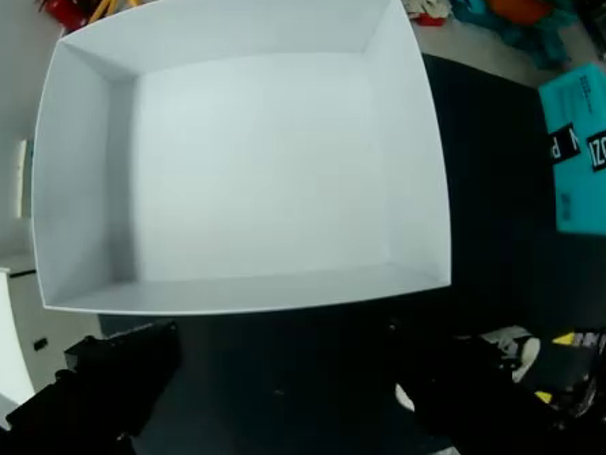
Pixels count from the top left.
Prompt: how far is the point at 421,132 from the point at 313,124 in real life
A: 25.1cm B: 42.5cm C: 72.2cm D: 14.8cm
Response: D

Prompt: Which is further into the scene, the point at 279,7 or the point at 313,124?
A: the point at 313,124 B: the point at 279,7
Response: A

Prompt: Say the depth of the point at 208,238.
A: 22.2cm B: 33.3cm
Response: B

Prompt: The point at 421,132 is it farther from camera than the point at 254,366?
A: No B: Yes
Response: A

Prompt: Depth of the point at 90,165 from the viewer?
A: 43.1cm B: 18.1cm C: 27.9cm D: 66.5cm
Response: C

